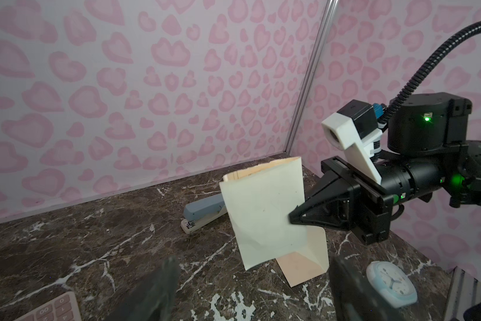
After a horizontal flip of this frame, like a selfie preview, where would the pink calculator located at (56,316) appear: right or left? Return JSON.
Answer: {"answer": "right"}
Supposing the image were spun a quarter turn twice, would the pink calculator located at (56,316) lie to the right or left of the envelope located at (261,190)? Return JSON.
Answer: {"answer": "right"}
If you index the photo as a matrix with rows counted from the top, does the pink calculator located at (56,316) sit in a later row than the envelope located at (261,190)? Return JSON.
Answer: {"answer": "yes"}
